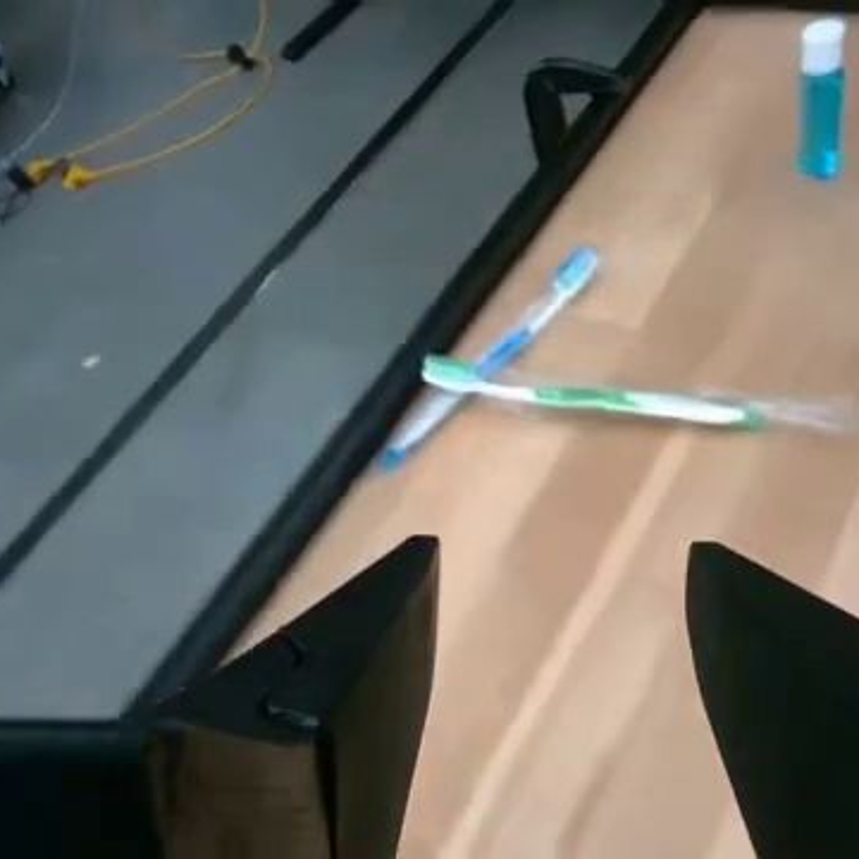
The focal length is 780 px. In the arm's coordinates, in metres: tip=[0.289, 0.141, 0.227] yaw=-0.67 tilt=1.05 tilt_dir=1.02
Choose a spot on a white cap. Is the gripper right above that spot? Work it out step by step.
White cap: pixel (824, 34)
Where the gripper would land: below the picture
Gap right in the picture ~ 0.153 m
Gap up in the picture ~ 0.385 m
Picture right, in the arm's axes = (cos(yaw), sin(yaw)) = (cos(-0.67), sin(-0.67)) = (0.784, -0.621)
Picture up, in the arm's axes = (-sin(yaw), cos(yaw)) = (0.621, 0.784)
Move = gap right * picture right + gap up * picture up = 0.153 * (0.784, -0.621) + 0.385 * (0.621, 0.784) = (0.359, 0.207) m
New position = tip + move = (0.289, 0.141) + (0.359, 0.207) = (0.648, 0.348) m
Length of the move = sqrt(0.359**2 + 0.207**2) = 0.414 m
Lined up (within 0.02 m)? 0.414 >= 0.02, so no
